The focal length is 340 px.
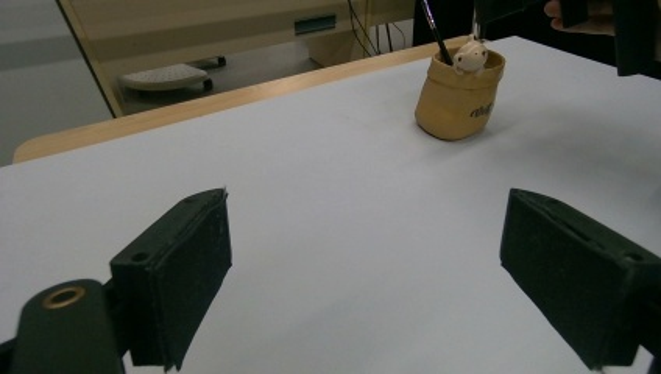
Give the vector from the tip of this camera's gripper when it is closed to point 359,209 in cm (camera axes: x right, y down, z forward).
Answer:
(1.4, 1.2, 17.6)

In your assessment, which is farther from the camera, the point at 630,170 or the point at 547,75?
the point at 547,75

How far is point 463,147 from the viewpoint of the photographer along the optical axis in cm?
36.1

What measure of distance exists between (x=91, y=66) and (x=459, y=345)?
1443 millimetres

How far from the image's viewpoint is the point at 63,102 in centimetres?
116.6

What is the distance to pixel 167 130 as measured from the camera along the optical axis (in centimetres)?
39.0

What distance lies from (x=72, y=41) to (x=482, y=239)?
137.9 centimetres

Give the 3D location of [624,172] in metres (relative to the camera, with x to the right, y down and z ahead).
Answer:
(0.285, -0.014, 0.326)

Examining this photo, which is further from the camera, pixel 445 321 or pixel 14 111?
pixel 14 111

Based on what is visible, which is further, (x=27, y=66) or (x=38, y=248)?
(x=27, y=66)

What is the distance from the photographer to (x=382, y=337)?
0.205m

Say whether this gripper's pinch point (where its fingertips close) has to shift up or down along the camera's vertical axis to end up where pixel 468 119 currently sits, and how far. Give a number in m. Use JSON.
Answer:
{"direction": "up", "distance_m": 0.077}

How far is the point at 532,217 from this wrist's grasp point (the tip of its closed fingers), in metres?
0.050

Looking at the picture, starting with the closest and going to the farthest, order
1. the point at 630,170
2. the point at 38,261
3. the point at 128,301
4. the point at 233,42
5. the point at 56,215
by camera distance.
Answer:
the point at 128,301 < the point at 38,261 < the point at 56,215 < the point at 630,170 < the point at 233,42

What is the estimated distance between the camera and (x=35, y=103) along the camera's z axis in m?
1.123

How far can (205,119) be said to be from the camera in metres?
0.409

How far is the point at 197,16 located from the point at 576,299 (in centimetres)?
151.5

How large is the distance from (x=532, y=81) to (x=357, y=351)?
0.467 m

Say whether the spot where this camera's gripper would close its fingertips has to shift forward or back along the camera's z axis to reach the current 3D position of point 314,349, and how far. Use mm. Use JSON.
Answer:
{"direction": "forward", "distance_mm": 86}

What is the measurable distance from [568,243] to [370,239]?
0.191 meters

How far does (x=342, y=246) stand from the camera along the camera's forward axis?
25.9 cm

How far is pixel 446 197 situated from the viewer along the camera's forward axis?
30.1 cm

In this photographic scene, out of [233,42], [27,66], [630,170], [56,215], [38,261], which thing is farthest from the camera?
[233,42]

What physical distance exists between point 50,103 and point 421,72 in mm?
1272

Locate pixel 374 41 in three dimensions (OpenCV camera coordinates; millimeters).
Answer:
(227, -754, 1753)

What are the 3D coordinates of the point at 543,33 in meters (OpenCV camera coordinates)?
(0.646, -0.466, 1.022)

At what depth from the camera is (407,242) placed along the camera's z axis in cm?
26.1
